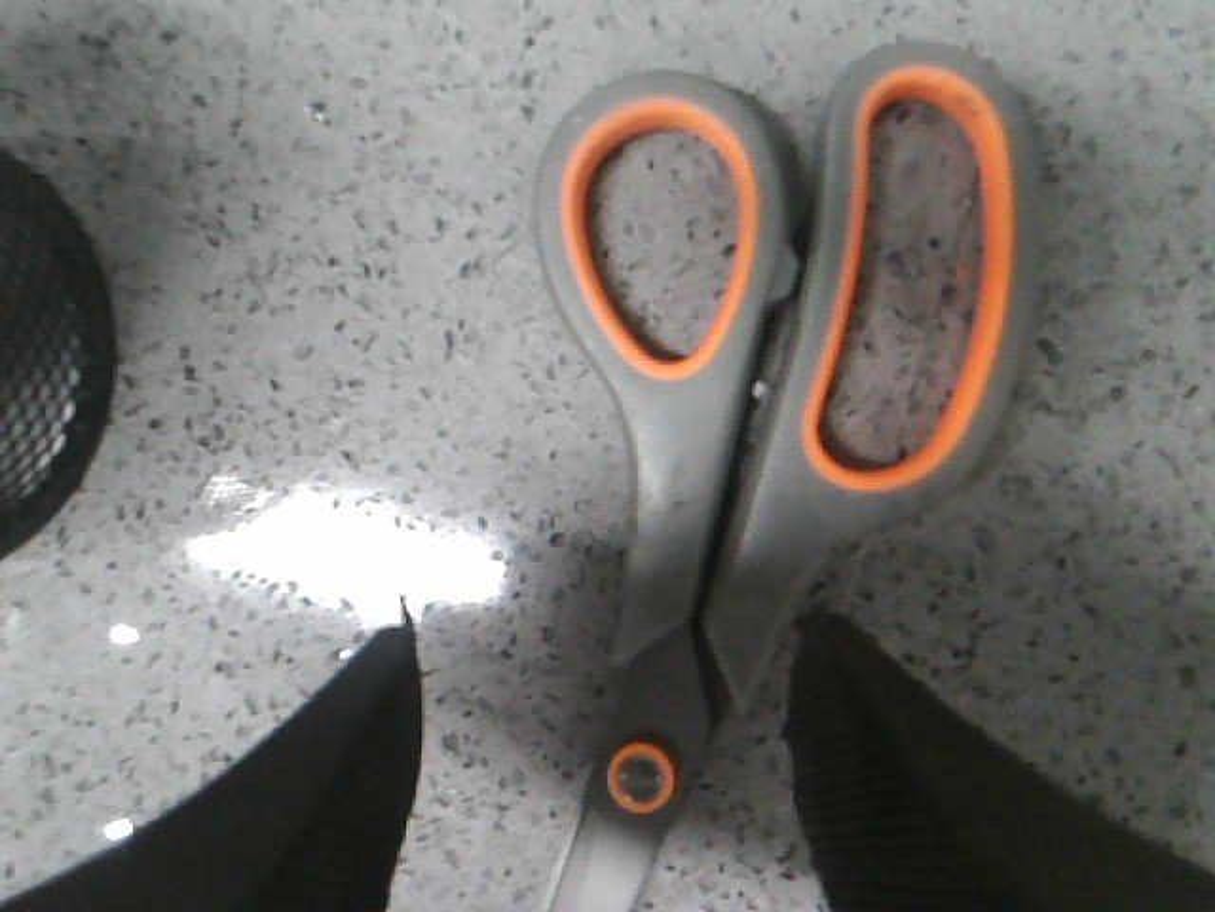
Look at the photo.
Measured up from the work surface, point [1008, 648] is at 0cm.
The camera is 16cm above the work surface.
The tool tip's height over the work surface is 4cm.
